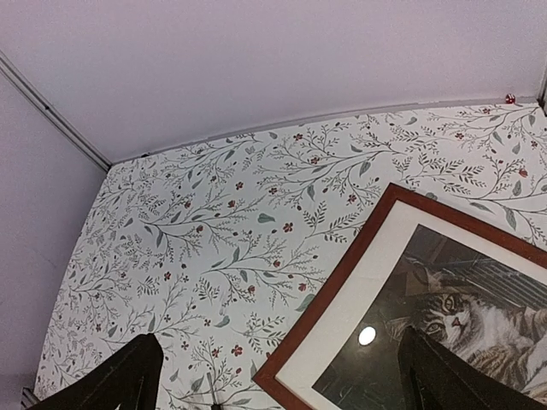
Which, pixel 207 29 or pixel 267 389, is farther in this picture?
pixel 207 29

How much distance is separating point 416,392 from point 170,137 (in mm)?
733

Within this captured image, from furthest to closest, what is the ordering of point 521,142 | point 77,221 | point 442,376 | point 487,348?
point 77,221, point 521,142, point 487,348, point 442,376

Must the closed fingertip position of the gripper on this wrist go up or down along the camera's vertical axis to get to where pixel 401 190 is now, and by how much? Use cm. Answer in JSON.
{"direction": "up", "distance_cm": 7.1}

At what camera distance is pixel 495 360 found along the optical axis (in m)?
0.23

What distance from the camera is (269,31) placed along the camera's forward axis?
0.43 m

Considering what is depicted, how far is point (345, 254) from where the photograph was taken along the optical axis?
38.1cm

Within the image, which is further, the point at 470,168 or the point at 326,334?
the point at 470,168

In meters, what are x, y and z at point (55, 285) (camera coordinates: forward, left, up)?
(0.638, 0.620, -0.233)

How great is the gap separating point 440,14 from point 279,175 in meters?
0.40

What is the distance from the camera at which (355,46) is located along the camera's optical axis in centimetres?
42.8

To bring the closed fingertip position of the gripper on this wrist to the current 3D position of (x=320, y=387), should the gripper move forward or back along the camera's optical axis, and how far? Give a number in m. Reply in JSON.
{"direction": "forward", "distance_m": 0.204}

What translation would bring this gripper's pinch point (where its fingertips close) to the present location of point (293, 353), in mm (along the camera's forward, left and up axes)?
(239, -22, -136)

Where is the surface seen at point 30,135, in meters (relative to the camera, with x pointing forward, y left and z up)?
(0.595, 0.678, 0.188)

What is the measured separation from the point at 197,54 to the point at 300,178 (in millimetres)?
303

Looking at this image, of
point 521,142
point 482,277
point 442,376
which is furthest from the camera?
point 521,142

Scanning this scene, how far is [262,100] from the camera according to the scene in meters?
0.56

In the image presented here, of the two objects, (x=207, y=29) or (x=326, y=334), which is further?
(x=207, y=29)

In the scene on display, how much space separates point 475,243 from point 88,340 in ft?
2.31

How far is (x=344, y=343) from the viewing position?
0.32m

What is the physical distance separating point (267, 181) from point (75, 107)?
22.98 inches

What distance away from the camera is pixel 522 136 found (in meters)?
0.36

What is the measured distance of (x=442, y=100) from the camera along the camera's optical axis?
0.47m

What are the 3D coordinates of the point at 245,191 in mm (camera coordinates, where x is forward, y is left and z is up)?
(524, 52, 21)

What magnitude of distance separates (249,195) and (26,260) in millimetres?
641

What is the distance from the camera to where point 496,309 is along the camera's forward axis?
261 mm

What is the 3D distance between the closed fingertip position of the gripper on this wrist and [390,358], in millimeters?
266
